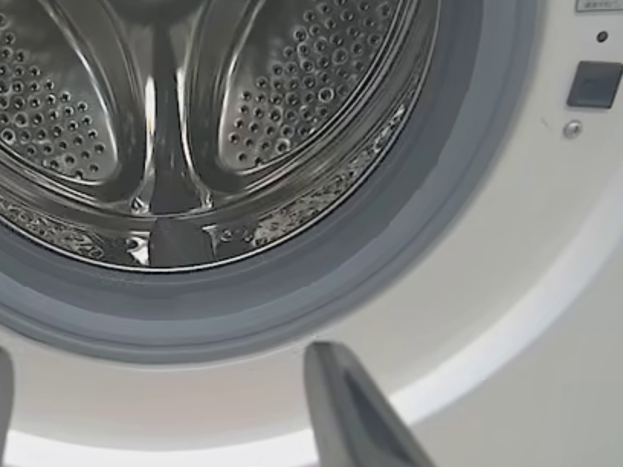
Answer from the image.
(1) Looking at this photo, what's the depth of the surface at (x=435, y=51)? Reply in plain English.
Solution: 36.3 cm or so.
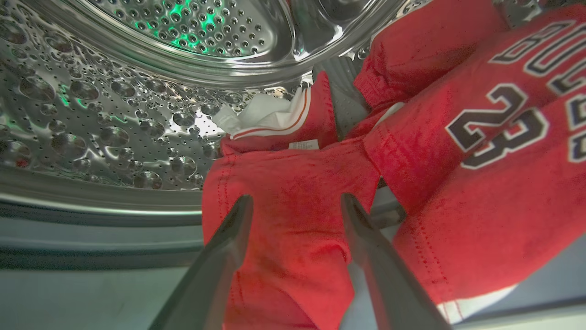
(2) Looking at this photo, what's the depth of the surface at (x=212, y=143)? Reply in plain English.
Solution: 28.4 cm or so.
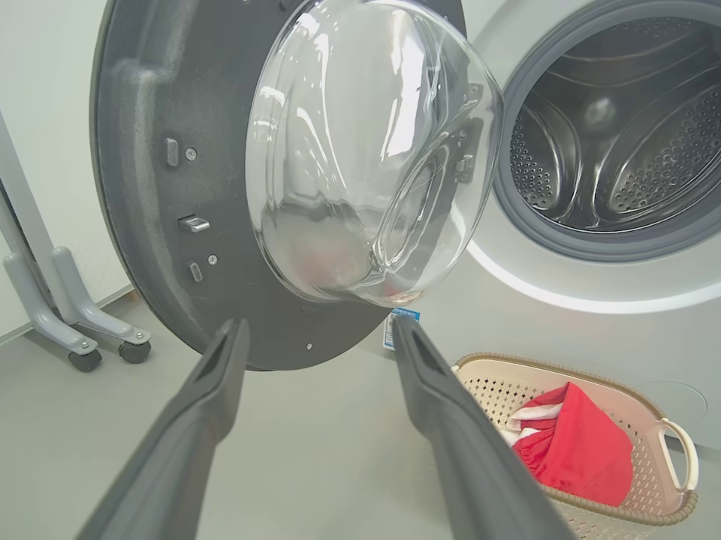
(3) Looking at this photo, what's the depth of the surface at (x=371, y=372)? Reply in plain English.
Solution: 69.1 cm or so.
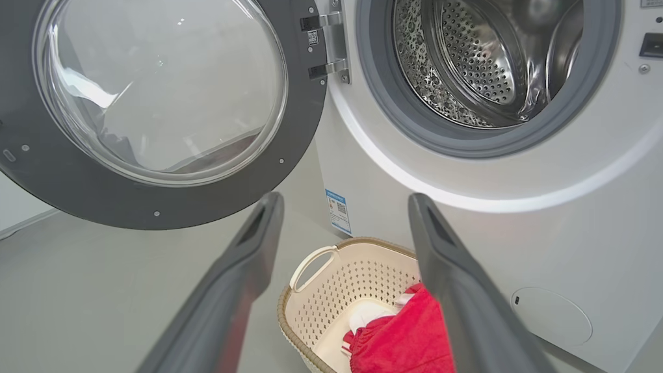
(4) Looking at this photo, what's the depth of the surface at (x=12, y=349)? Reply in plain English.
Solution: 58.7 cm or so.
